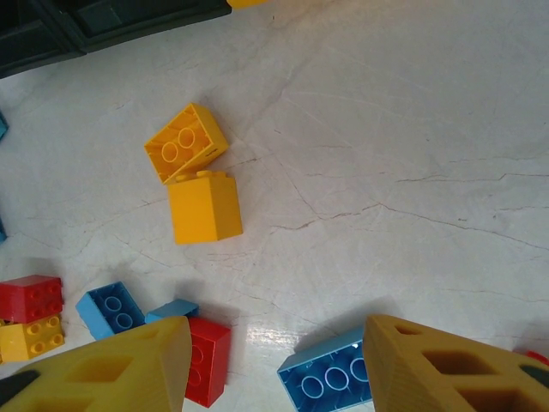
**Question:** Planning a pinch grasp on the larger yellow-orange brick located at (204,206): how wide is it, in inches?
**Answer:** Something like 1.7in.

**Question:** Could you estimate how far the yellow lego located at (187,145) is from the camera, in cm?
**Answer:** Its depth is about 21.6cm.

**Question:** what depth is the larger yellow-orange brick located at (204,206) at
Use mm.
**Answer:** The depth is 200mm.

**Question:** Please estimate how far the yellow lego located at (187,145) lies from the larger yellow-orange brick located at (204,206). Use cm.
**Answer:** Best guess: 4.5cm.

